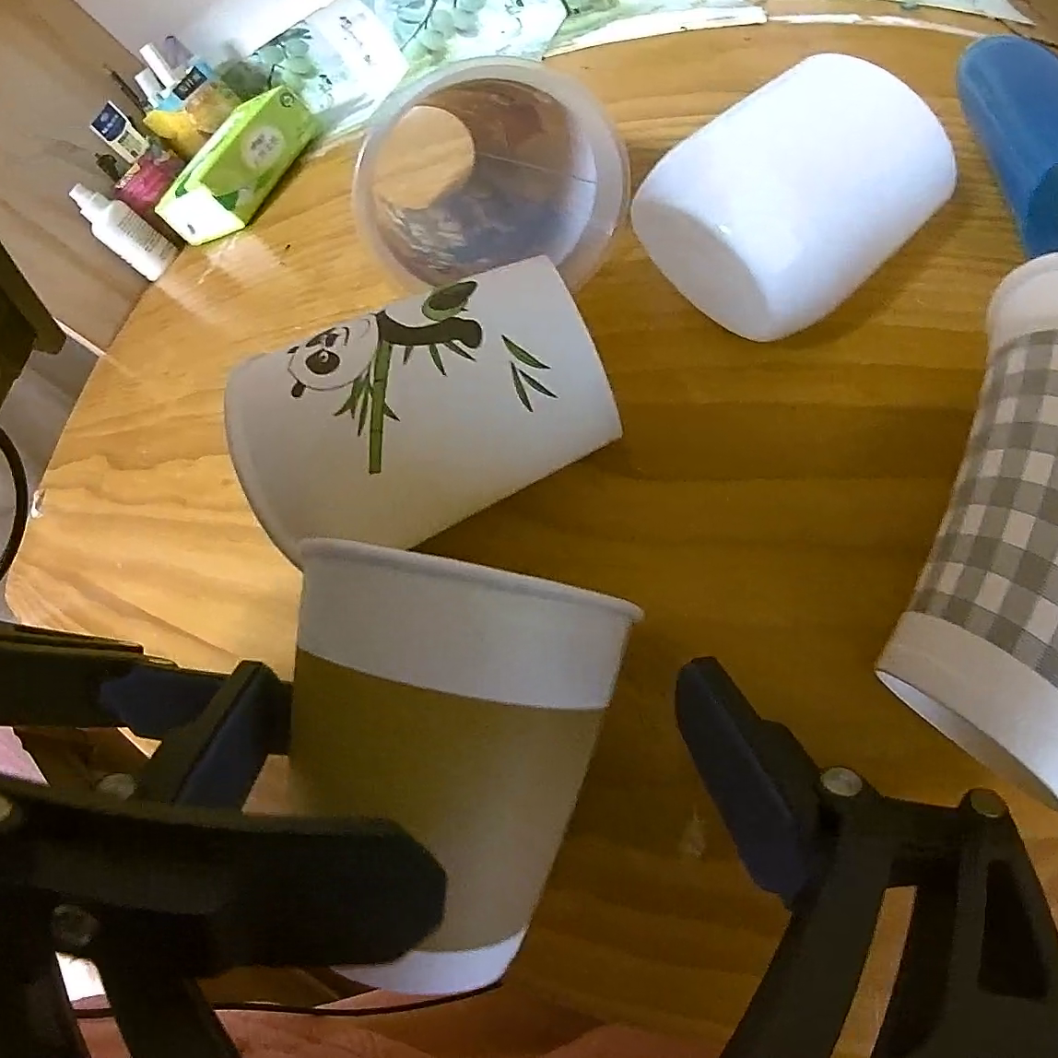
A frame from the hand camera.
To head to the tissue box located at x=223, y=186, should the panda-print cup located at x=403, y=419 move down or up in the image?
up
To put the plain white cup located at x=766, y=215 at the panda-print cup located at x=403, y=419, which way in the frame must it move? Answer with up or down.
down
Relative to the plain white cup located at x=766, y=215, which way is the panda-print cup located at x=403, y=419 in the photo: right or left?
left
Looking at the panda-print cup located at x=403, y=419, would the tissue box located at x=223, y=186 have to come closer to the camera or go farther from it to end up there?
closer
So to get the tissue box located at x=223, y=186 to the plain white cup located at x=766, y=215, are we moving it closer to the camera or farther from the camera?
closer
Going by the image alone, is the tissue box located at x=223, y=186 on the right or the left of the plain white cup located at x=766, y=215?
left
